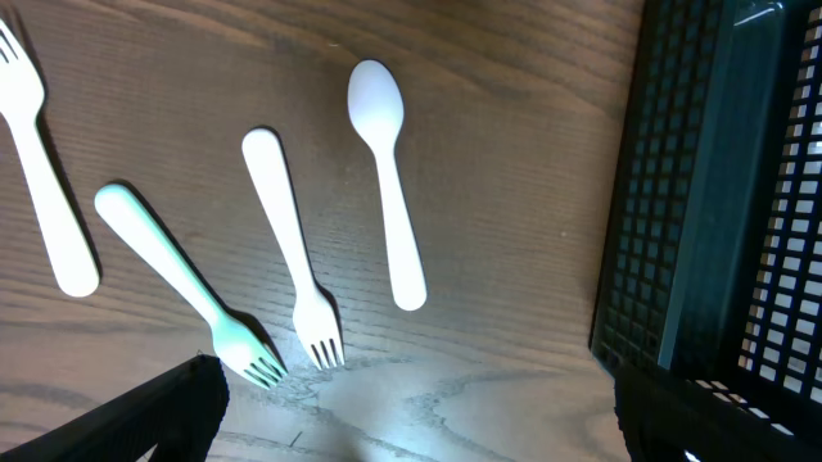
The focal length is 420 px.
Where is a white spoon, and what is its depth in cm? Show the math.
Position in the image: (375, 100)
Edges: (369, 61), (401, 307)
Apparent size = √((401 − 369)² + (307 − 61)²) = 248 px
Real size ≈ 15.9 cm
Depth = focal length × real size / apparent size = 420 × 15.9 / 248 = 26.9 cm
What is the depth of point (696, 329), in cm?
30.1
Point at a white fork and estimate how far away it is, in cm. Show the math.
Position in the image: (315, 320)
Edges: (253, 130), (329, 366)
Apparent size = √((329 − 253)² + (366 − 130)²) = 248 px
Real size ≈ 16.0 cm
Depth = focal length × real size / apparent size = 420 × 16.0 / 248 = 27.1 cm
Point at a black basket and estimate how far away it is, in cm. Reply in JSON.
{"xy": [709, 297], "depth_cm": 30.0}
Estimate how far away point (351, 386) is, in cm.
28.4
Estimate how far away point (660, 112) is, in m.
0.245
